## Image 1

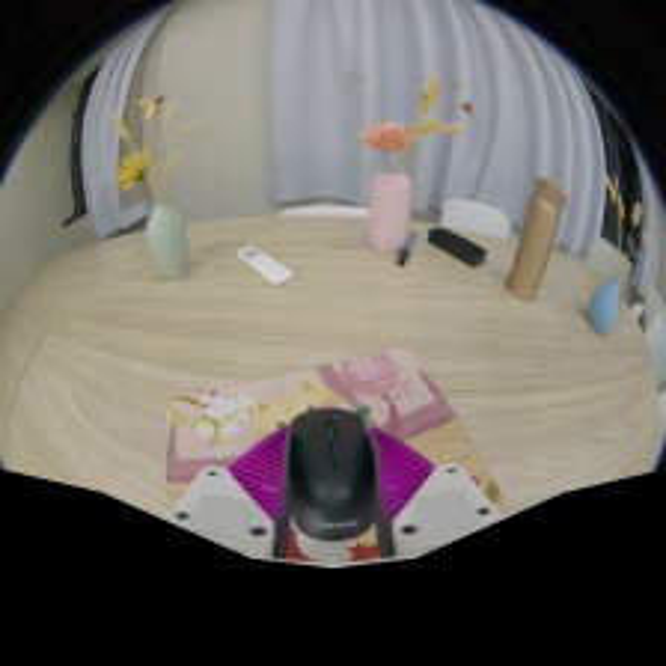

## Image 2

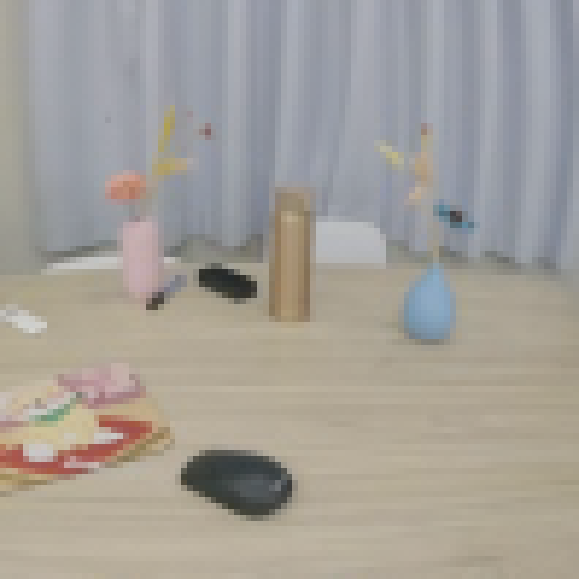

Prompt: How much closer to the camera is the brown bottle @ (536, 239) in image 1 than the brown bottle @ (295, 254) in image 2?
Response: 50.4 cm

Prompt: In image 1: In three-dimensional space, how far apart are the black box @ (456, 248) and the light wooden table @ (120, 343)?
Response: 59.0 cm

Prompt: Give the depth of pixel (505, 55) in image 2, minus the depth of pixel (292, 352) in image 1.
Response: 111.4 cm

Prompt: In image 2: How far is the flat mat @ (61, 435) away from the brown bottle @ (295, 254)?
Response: 43.9 cm

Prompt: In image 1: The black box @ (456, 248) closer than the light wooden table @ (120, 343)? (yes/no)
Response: No

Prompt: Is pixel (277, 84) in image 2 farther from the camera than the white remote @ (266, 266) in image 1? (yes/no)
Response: Yes

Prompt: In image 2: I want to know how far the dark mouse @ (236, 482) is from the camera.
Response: 43.0 cm

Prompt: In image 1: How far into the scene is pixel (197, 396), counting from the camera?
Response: 22.3 cm

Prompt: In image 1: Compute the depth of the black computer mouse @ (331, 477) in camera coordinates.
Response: 10.9 cm

